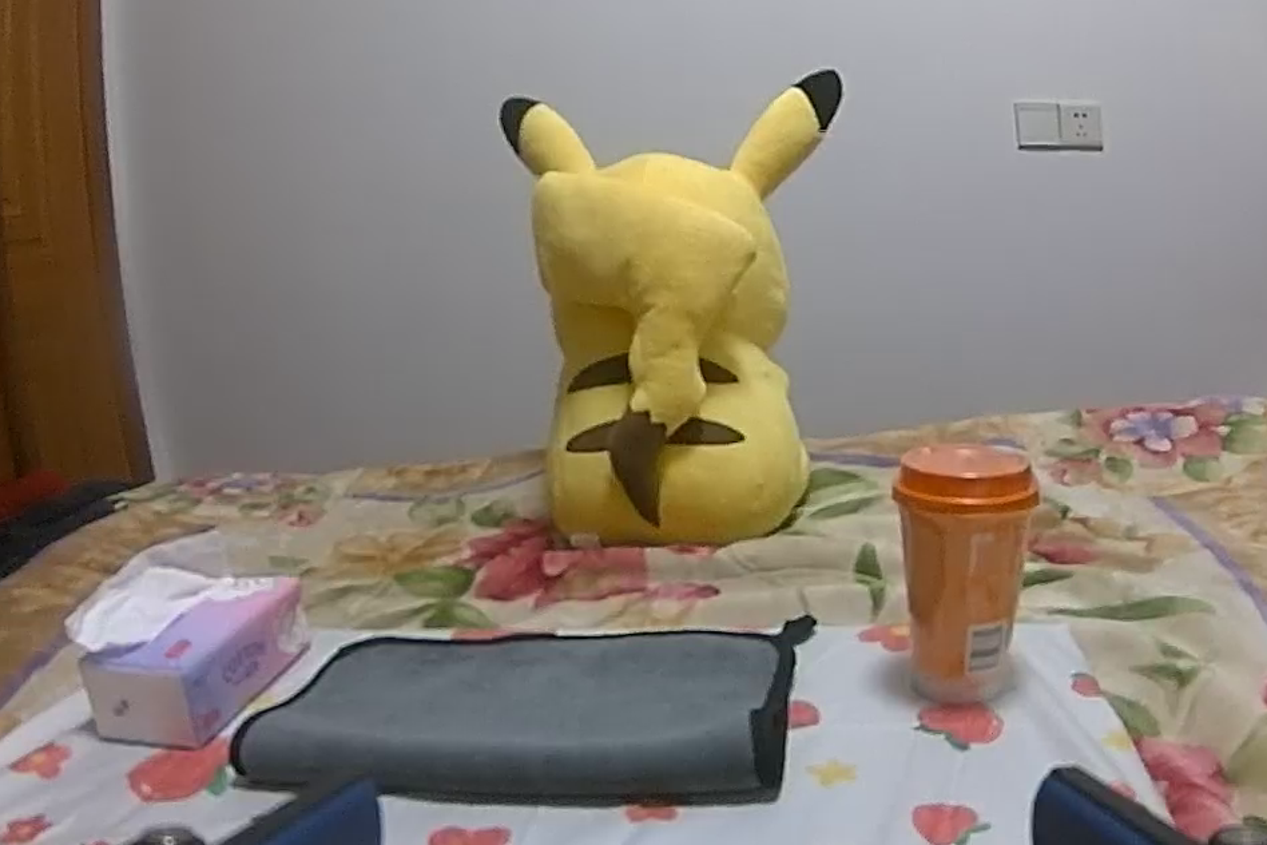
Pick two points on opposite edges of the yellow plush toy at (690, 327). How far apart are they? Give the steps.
Real size ≈ 36.1 cm
Opposite edges: (675, 155), (709, 542)
Size in pixels = sqrt((709 - 675)^2 + (542 - 155)^2) = 388 px
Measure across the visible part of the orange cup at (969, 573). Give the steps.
Real size ≈ 6.4 cm
Opposite edges: (905, 573), (1020, 573)
Size in pixels = 1020 - 905 = 115 px
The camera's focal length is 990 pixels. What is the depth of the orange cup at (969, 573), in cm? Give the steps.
Distance = focal length * real size / size in pixels = 990 * 6.4 / 115 = 55.1 cm
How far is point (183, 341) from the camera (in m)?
1.935
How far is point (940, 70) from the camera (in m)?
1.669
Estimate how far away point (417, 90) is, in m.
1.739
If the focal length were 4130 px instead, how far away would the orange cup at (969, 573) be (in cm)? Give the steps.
Distance = focal length * real size / size in pixels = 4130 * 6.4 / 115 = 229.8 cm
